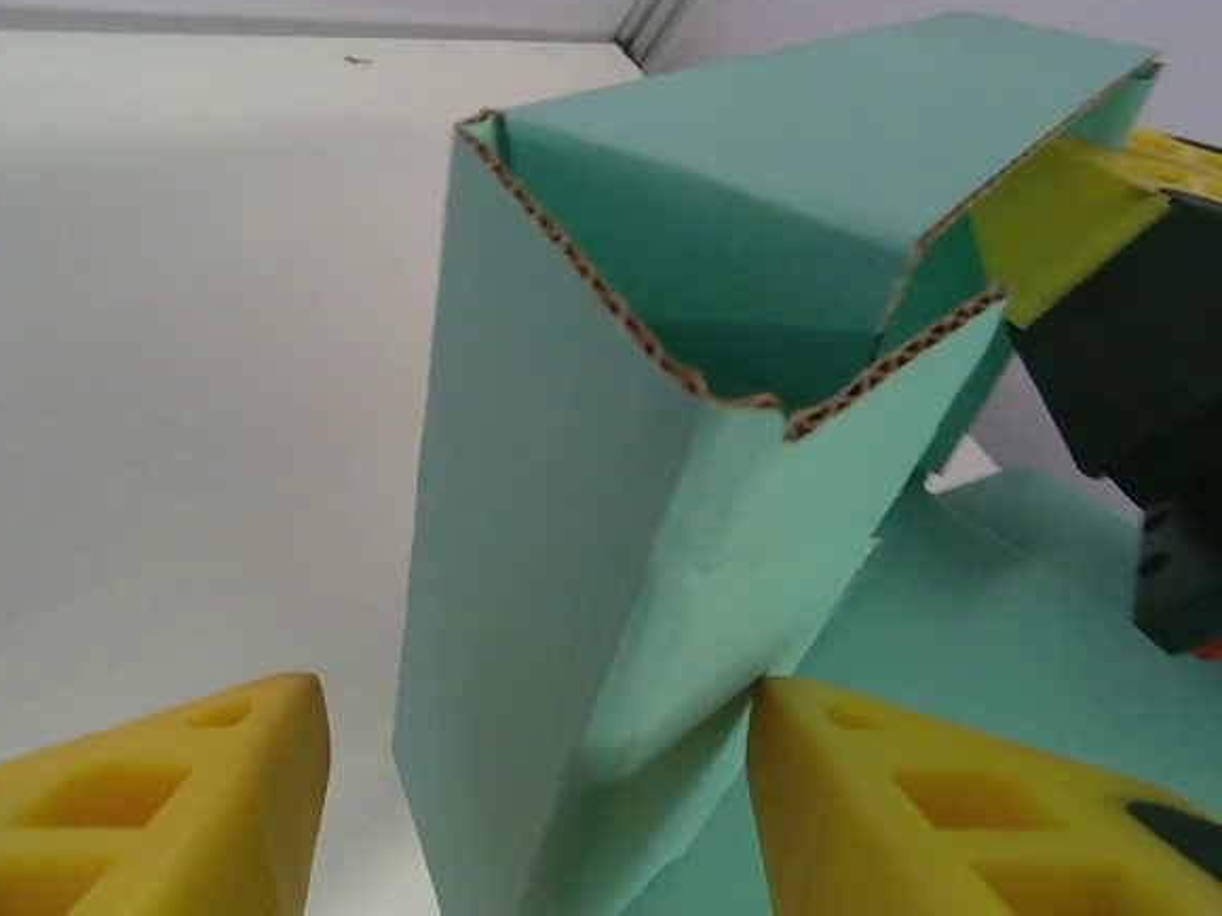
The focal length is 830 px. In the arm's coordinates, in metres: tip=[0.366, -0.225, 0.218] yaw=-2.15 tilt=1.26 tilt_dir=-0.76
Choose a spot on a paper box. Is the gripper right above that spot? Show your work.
Paper box: at (589, 516)
Where the gripper would land: (557, 716)
Gap right in the image ≈ -0.017 m (as if seen from straight overhead; perspective puts the point's pixel right of the landing spot)
Gap up in the image ≈ -0.001 m
Image right, in the arm's axes = (cos(yaw), sin(yaw)) = (cos(-2.15), sin(-2.15)) = (-0.547, -0.837)
Image up, in the arm's axes = (-sin(yaw), cos(yaw)) = (0.837, -0.547)
Move = gap right · image right + gap up · image up = -0.017 · (-0.547, -0.837) + (-0.001) · (0.837, -0.547) = (0.008, 0.015) m
New position = tip + move = (0.366, -0.225) + (0.008, 0.015) = (0.374, -0.210) m
Distance to move = √(0.008² + 0.015²) = 0.017 m
Lined up (within 0.02 m)? 0.017 < 0.02, so yes
